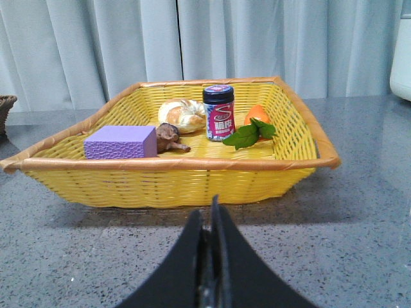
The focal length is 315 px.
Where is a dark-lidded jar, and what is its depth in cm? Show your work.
Location: (218, 112)
Endpoints: (218, 85), (219, 141)
Span in pixels = √((219 - 218)² + (141 - 85)²) = 56 px
Physical span ≈ 8.6 cm
Depth = focal length · physical span / span in pixels = 315 · 8.6 / 56 = 48.4 cm
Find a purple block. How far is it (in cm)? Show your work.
Location: (120, 141)
Endpoints: (83, 143), (156, 143)
Span in pixels = 156 - 83 = 73 px
Physical span ≈ 7.5 cm
Depth = focal length · physical span / span in pixels = 315 · 7.5 / 73 = 32.4 cm
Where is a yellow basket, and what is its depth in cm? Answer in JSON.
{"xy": [174, 179], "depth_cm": 27.3}
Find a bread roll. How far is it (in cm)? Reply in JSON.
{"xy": [183, 115], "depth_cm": 50.4}
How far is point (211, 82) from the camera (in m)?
0.612
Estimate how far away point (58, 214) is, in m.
0.333
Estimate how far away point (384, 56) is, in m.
0.705
